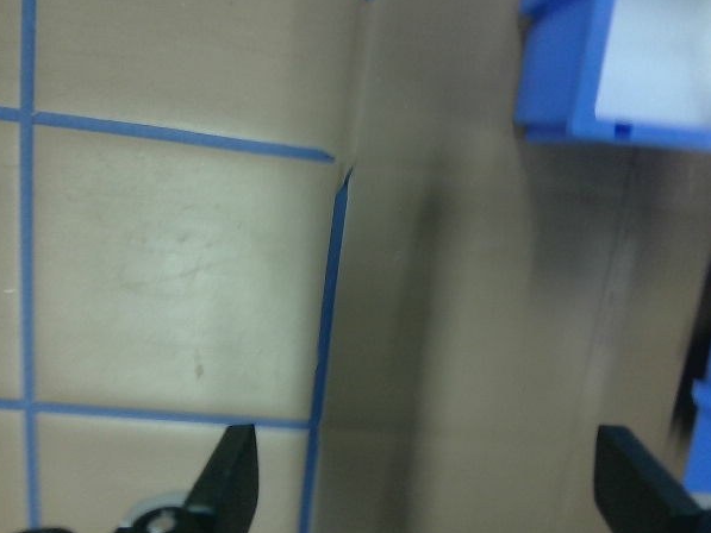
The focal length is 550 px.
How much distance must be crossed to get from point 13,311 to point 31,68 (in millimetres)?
180

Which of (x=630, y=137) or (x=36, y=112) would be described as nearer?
(x=630, y=137)

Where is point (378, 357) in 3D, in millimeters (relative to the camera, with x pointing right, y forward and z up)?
(19, 450, -74)

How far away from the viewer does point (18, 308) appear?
16.78 inches

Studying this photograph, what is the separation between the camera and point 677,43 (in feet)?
1.320

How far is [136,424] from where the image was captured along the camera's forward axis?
45.3cm

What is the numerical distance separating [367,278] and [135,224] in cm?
18.0

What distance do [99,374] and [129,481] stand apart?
0.097 meters

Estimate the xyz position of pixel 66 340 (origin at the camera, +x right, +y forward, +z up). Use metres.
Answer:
(-0.224, 0.434, -0.058)

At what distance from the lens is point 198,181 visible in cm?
41.1

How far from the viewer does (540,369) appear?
460 millimetres

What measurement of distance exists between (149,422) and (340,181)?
250 millimetres

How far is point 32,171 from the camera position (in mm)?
404

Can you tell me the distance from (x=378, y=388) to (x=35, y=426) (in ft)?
0.909

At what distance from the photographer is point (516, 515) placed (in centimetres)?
49.2

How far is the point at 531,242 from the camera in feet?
1.426

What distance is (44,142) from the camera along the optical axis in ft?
1.310

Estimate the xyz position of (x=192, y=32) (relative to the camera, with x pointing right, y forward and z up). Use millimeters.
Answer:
(-114, 388, 164)

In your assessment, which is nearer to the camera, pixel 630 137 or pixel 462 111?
pixel 630 137

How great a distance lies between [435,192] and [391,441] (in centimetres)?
21.4

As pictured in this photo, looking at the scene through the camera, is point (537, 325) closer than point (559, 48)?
No
